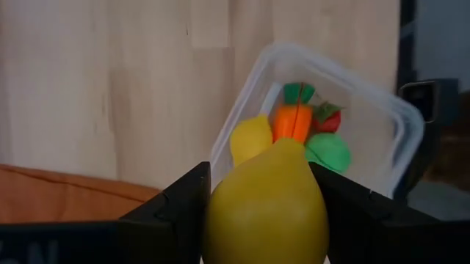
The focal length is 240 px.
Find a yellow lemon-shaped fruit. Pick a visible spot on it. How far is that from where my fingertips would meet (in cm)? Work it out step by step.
Where the fingertips would meet: pixel (258, 175), depth ≈ 11.0 cm
Yellow lemon-shaped fruit: pixel (266, 219), depth ≈ 6.8 cm
Forward = object depth - fingertip depth = 6.8 - 11.0 = -4.2 cm
Right of the fingertips ≈ -0.1 cm
Down from the fingertips ≈ 0.5 cm
Straight-line distance = √(forward² + right² + down²) = √((-4.2)² + (-0.1)² + 0.5²) = 4.2 cm
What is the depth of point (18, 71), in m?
0.258
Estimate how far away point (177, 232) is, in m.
0.063
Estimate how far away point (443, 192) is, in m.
0.302
